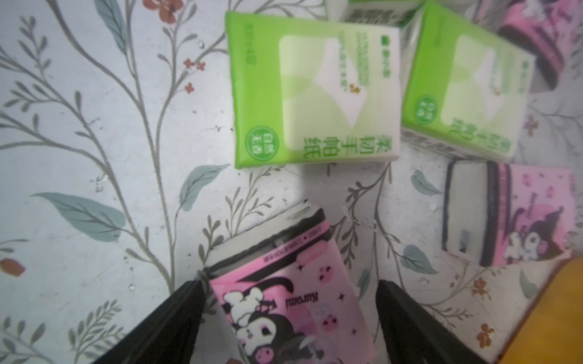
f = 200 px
A horizontal line sweeps down the photo from the top edge. Which of the green packet located at 316,73 or the pink cartoon tissue packet located at 282,287 does it touch first?
[1] the pink cartoon tissue packet
[2] the green packet
2
Which of the pink cartoon tissue packet located at 282,287 or the green packet located at 316,73 leaves more empty space between itself and the top of the image?
[1] the pink cartoon tissue packet
[2] the green packet
1
